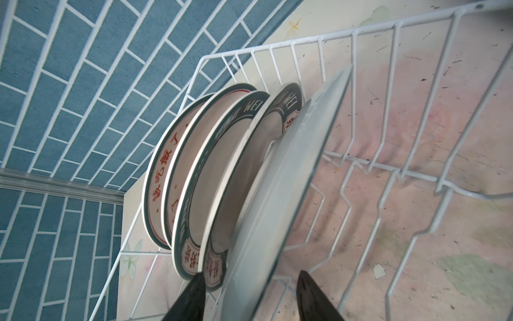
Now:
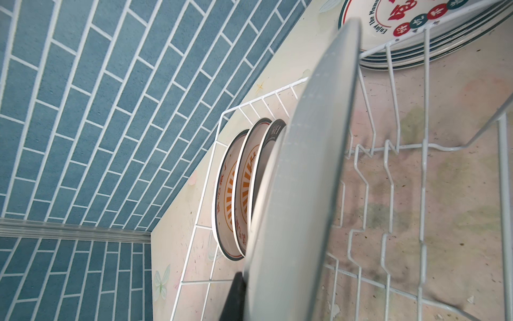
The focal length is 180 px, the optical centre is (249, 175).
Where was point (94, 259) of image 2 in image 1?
[48, 217]
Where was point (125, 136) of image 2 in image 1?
[85, 60]
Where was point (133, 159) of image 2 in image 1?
[99, 98]
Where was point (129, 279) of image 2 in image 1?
[93, 245]
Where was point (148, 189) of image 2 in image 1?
[122, 142]
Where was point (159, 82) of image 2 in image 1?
out of view
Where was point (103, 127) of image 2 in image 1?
[45, 37]
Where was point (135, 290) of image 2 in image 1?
[99, 259]
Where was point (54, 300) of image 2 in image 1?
out of view
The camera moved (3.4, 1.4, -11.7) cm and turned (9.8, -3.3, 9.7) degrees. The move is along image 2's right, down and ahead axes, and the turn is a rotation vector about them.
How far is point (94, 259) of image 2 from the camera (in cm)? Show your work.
In image 1: (48, 217)
Lens distortion: small, but non-square pixels can throw off triangulation
Depth ≈ 59.1 cm
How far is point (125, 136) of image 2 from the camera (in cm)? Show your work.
In image 1: (85, 60)
Lens distortion: small, but non-square pixels can throw off triangulation
Depth ≈ 49.0 cm
